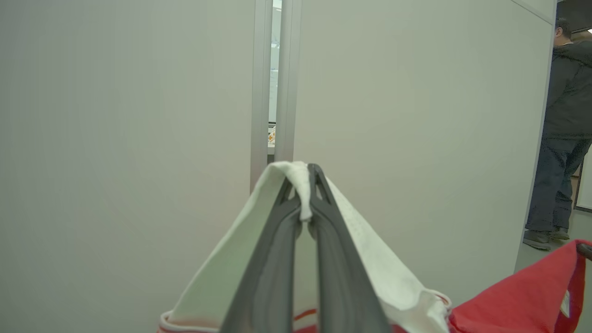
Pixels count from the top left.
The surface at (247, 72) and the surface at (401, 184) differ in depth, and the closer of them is the surface at (247, 72).
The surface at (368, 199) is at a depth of 52.6 cm.
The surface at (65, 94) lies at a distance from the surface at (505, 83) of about 102.5 cm.
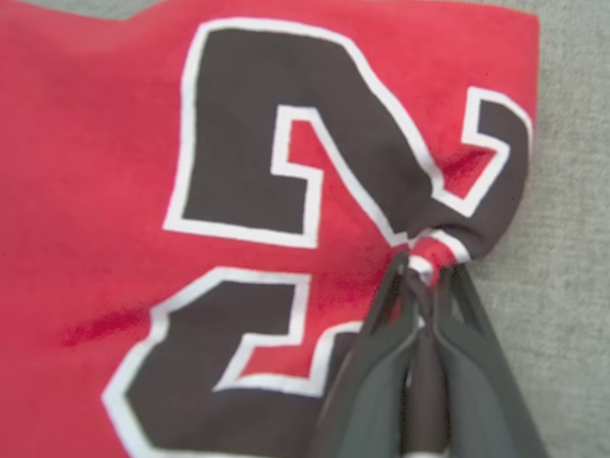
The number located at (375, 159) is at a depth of 9.5 cm.
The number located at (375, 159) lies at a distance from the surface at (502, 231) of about 3.0 cm.
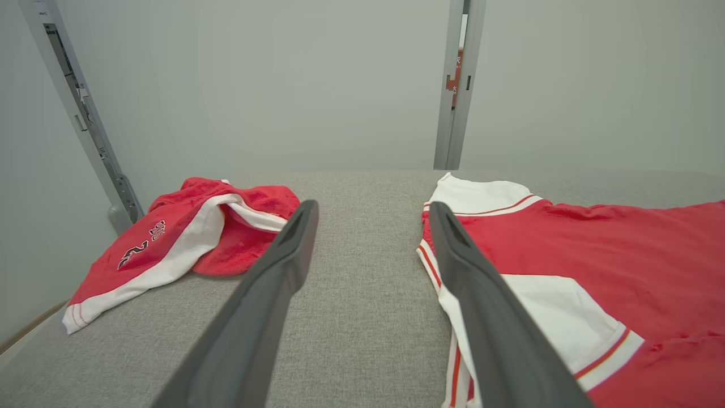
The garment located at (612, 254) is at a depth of 28.2 cm.
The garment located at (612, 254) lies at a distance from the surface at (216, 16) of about 86.7 cm.
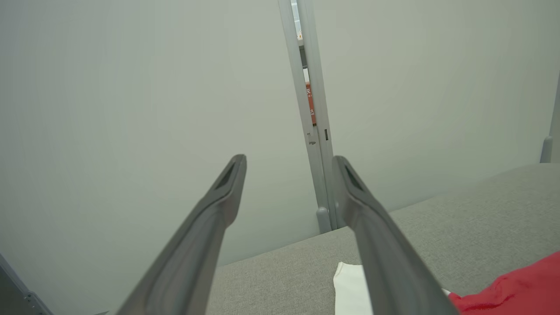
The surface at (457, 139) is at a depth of 73.6 cm.
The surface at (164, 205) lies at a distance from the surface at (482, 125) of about 110.6 cm.
